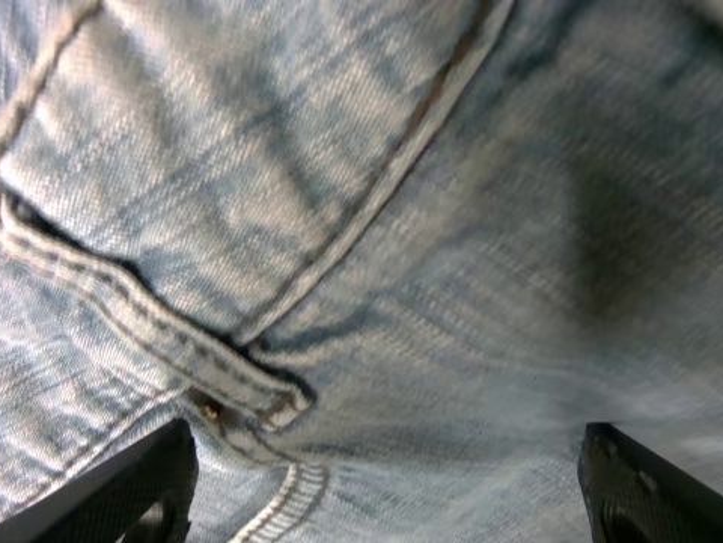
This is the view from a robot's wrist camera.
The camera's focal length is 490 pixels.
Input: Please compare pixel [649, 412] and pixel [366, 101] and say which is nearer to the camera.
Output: pixel [366, 101]
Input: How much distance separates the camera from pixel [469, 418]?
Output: 94 mm
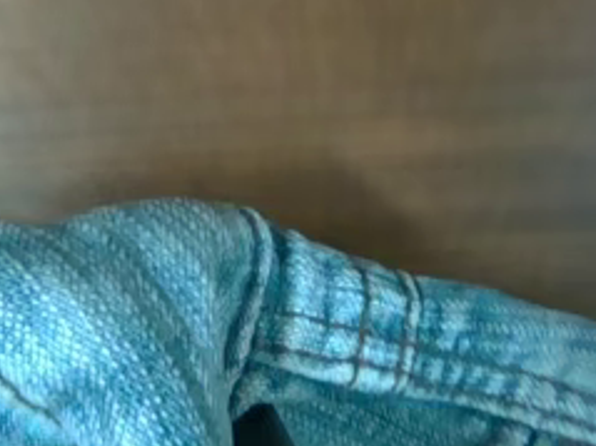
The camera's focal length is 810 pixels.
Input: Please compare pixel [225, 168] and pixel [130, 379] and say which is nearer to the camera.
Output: pixel [130, 379]
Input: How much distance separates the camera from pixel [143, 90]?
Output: 131 mm
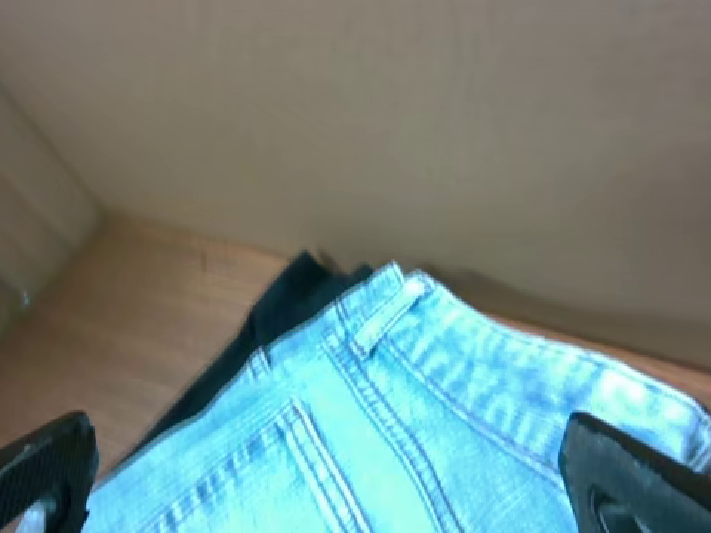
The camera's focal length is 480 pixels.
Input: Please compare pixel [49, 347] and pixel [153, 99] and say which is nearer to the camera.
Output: pixel [153, 99]
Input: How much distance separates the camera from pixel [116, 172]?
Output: 391 mm
